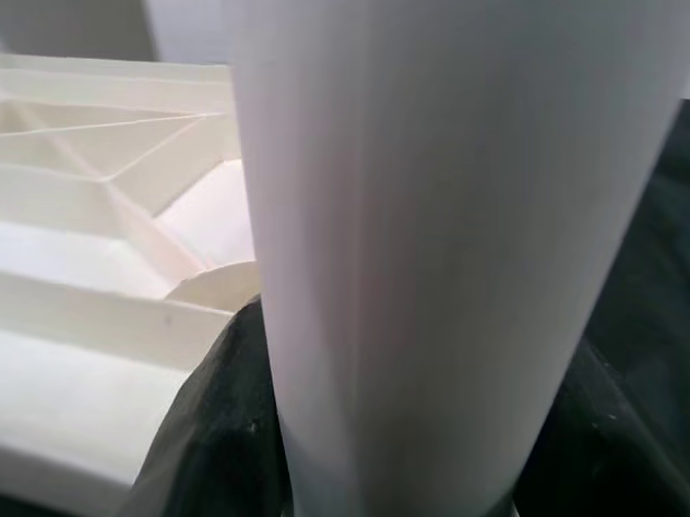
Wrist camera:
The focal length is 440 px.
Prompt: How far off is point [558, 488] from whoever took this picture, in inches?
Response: 2.3

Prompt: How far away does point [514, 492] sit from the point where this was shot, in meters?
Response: 0.063

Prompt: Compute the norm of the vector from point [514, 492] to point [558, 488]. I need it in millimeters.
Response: 7

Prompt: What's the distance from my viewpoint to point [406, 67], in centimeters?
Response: 4.6

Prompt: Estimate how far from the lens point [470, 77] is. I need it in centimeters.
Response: 4.5

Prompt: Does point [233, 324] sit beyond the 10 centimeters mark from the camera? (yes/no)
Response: No.

